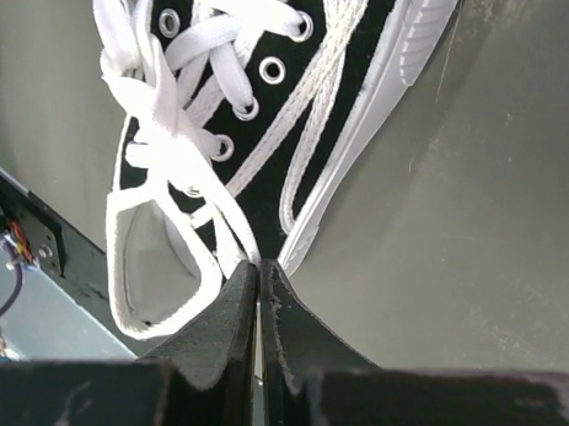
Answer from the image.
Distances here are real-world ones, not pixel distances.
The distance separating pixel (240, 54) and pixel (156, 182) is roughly 5.0 centimeters.
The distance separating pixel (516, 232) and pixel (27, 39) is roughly 31.0 centimeters.
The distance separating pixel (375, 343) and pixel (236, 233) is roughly 14.3 centimeters.
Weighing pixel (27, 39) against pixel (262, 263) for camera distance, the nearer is pixel (262, 263).
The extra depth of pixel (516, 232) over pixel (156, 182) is 2.5 centimeters.
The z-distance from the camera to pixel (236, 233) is 15.6 centimeters.
